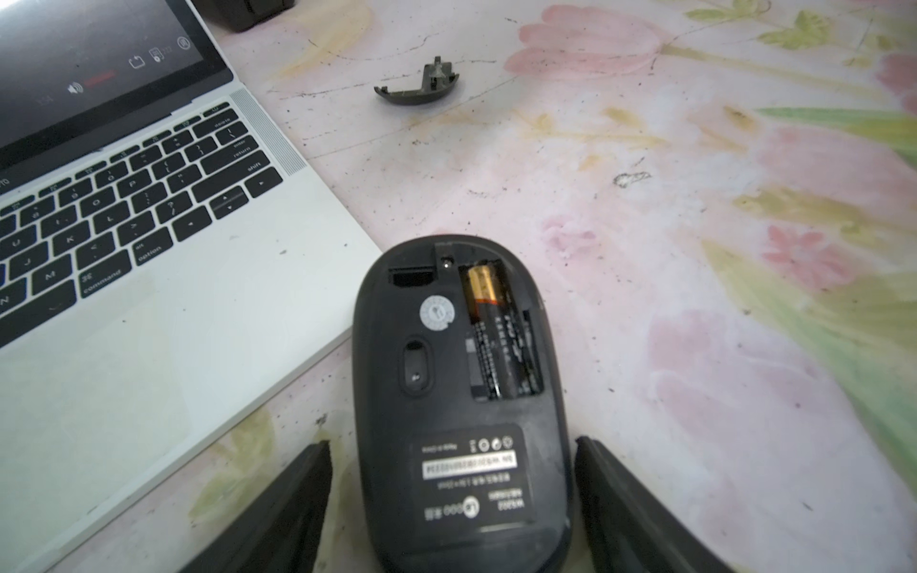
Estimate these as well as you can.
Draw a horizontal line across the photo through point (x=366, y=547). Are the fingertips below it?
No.
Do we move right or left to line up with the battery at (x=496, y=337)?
Right, that's it.
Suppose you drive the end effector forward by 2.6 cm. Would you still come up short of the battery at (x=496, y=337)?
No
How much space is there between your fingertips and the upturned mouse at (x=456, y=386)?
Around 2.3 cm, I'd say.
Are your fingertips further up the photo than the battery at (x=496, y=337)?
No.
